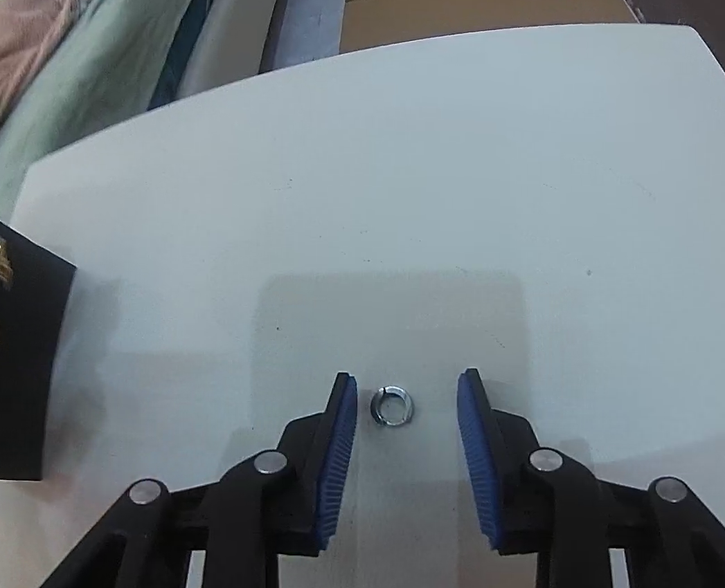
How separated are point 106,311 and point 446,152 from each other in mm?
166

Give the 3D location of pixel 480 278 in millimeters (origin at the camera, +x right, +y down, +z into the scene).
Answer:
(39, -5, 137)

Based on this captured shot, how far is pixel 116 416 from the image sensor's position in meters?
0.158

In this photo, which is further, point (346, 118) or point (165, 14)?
point (165, 14)

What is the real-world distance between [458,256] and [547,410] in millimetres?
59

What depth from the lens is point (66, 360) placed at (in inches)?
6.86

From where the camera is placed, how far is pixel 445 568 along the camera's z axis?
0.113 metres

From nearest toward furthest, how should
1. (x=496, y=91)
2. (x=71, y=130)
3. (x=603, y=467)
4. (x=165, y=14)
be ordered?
(x=603, y=467)
(x=496, y=91)
(x=71, y=130)
(x=165, y=14)

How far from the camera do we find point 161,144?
0.199 metres

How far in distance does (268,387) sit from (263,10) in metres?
0.850

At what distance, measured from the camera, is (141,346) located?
0.164m

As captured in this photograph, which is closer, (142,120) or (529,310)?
(529,310)

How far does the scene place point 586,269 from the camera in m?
0.128

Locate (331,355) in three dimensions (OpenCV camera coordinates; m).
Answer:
(-0.011, 0.021, 0.143)

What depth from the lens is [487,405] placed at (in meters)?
0.100

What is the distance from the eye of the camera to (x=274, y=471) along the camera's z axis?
3.12 inches

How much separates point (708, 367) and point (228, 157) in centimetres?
21.1
